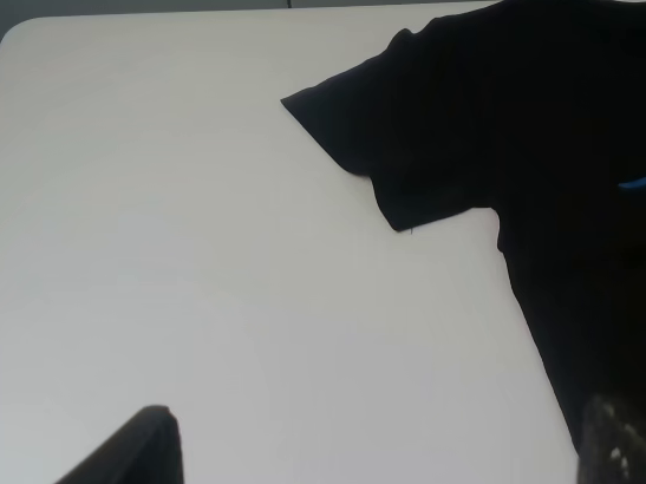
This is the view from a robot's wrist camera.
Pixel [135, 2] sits 70.0 centimetres from the camera.
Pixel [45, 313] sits 42.1 centimetres from the camera.
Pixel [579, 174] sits 47.3 centimetres from the camera.
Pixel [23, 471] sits 35.8 centimetres from the camera.
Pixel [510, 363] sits 38.4 centimetres from the camera.
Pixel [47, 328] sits 41.4 centimetres from the camera.
